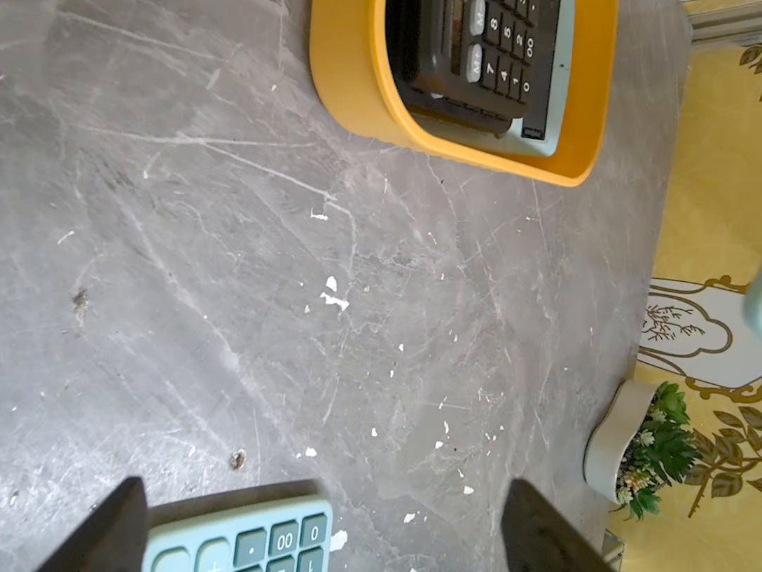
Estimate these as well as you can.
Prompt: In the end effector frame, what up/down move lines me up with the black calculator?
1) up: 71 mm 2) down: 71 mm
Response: 1)

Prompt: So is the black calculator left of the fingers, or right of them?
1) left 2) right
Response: 2)

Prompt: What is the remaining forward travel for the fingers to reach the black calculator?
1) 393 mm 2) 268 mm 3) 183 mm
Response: 3)

